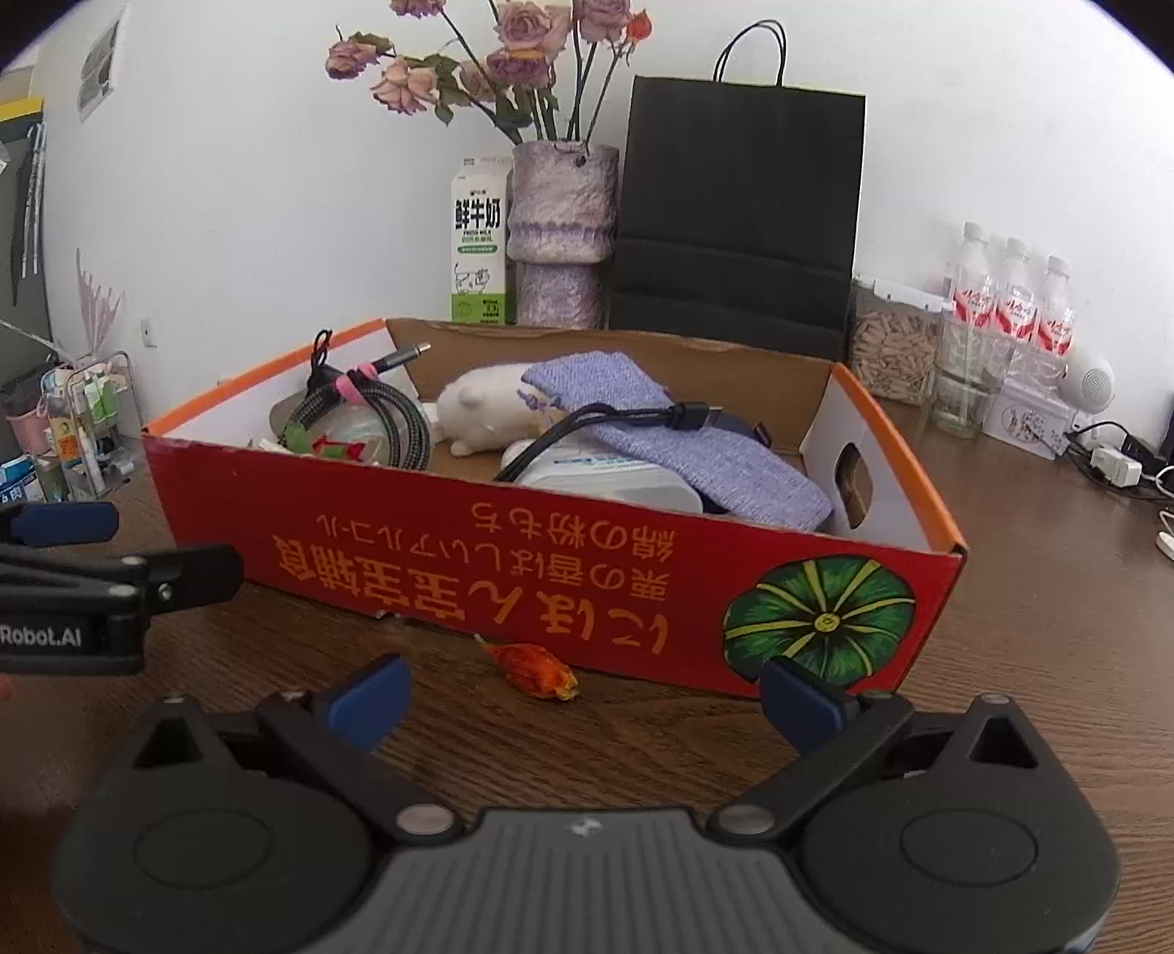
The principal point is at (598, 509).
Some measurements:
Where would the purple pouch be in the camera's coordinate system (x right, y down, z forward)? Give x, y, z in inches.
Answer: 2.4, -1.0, 9.1
so where's the plush toy relative to the camera? x, y, z please, in inches, axes x right, y down, z forward.
Answer: -2.4, -2.7, 12.1
Camera-frame coordinates of the orange bud (x right, y down, z forward), in inches?
Answer: -0.7, 1.8, 6.9
